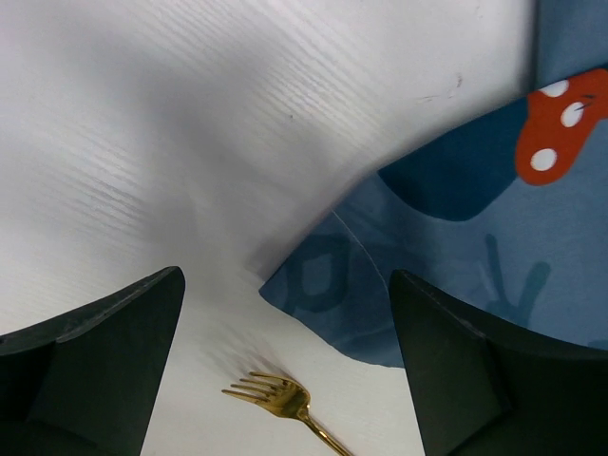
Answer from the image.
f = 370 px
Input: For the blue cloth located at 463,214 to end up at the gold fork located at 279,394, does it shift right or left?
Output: Left.
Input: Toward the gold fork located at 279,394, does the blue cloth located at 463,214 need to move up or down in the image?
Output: Down.
